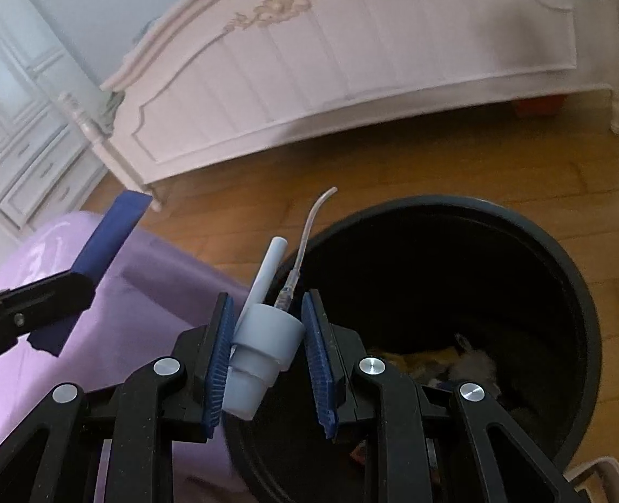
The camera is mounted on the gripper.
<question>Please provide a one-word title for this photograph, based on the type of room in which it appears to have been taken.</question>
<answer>Bedroom</answer>
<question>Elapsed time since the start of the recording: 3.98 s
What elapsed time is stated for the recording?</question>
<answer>3.98 s</answer>
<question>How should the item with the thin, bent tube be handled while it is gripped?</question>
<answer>It should be held gently by its stepped body so that the thin tube is not bent or snapped.</answer>
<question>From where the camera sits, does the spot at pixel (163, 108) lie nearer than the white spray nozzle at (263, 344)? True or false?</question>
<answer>False</answer>
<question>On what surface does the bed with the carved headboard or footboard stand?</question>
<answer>On the wooden floor</answer>
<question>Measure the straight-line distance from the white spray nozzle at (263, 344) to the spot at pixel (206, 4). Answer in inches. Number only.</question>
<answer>35.5</answer>
